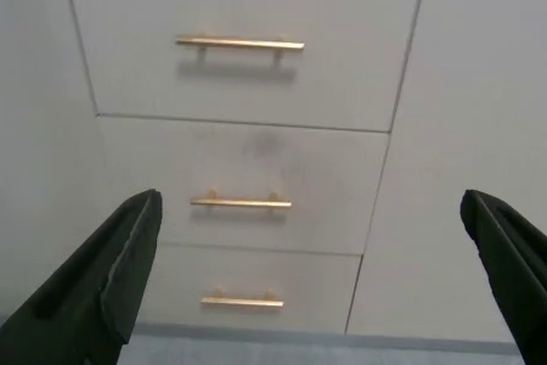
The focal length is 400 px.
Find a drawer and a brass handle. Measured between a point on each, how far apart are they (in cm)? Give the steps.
Drawer: at (320, 86), depth ~ 49.3 cm
Brass handle: at (275, 203), depth ~ 58.0 cm
Offset in the image plane ~ 15.5 cm
Depth offset = 58.0 - 49.3 = 8.7 cm
Straight-line distance = sqrt(offset in the image plane**2 + depth offset**2) = sqrt(15.5**2 + 8.7**2) = 17.8 cm
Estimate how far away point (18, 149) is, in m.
0.557
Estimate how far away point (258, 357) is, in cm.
82.6
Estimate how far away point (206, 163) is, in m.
0.560
